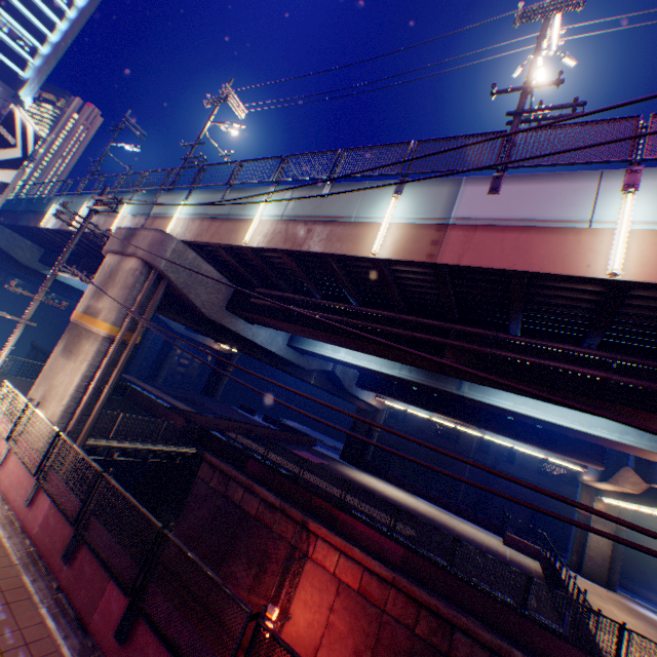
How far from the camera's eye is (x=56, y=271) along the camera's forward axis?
39.7 feet

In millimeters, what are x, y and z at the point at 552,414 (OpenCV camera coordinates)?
(8962, 3425, 13125)

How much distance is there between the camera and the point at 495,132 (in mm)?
8383

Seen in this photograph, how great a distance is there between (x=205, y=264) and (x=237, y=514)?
12872mm

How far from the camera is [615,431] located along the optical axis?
12086mm

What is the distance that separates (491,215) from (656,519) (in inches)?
1728

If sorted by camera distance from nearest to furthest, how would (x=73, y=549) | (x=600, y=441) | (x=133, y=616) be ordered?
(x=133, y=616), (x=73, y=549), (x=600, y=441)

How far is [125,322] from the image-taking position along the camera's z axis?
12.8m

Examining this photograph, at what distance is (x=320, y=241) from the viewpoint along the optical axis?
10000 millimetres

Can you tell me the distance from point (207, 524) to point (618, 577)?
136ft

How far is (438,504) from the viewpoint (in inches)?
1273

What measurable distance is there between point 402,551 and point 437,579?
4.93ft

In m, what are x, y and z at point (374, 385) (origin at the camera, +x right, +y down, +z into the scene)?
(4.01, 5.00, 28.81)

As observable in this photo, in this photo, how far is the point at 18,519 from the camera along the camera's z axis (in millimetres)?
7961

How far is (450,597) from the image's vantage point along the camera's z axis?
1220cm

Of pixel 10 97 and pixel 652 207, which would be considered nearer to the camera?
pixel 652 207

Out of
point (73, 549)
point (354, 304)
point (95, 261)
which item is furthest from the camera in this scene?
point (95, 261)

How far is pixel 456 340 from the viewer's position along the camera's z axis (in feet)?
34.5

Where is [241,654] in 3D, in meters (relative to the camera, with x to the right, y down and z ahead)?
(-3.81, 14.31, 14.42)

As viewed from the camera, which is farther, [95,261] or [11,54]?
[11,54]

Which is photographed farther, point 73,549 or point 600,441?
point 600,441

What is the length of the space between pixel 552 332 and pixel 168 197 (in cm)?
1649

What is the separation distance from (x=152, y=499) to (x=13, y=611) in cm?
1627
